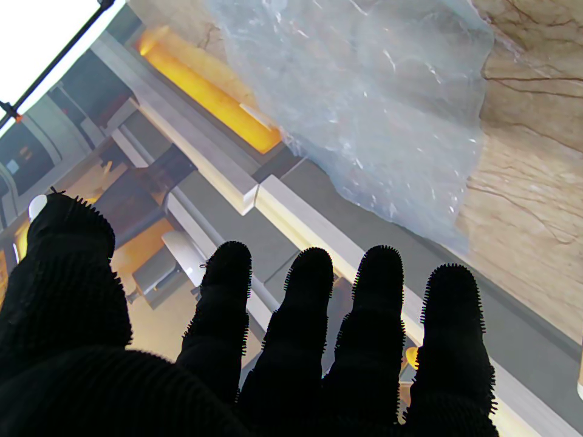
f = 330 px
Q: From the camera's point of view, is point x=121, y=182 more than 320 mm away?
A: Yes
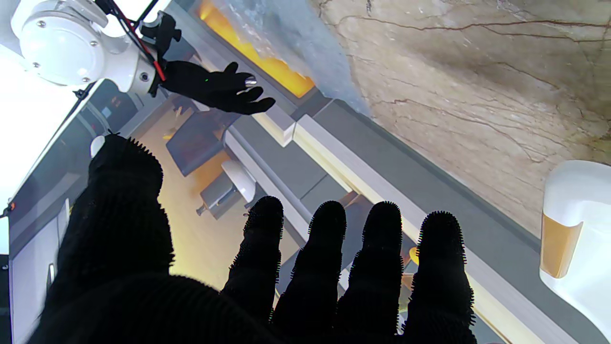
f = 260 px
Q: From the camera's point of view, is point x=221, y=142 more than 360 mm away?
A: Yes
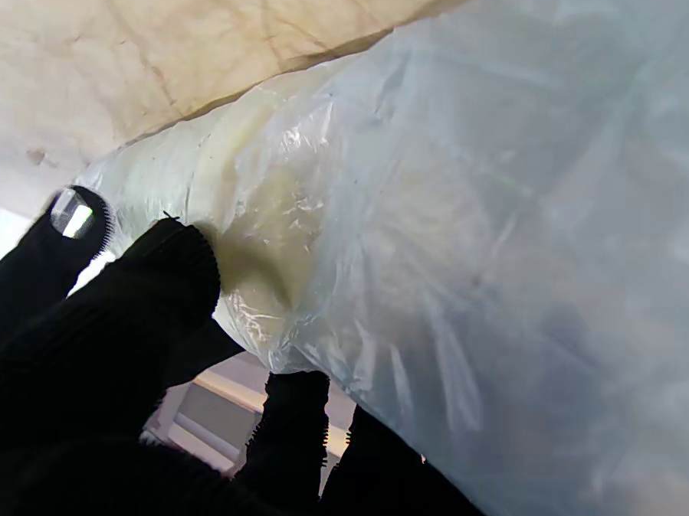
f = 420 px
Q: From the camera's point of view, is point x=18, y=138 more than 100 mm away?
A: Yes
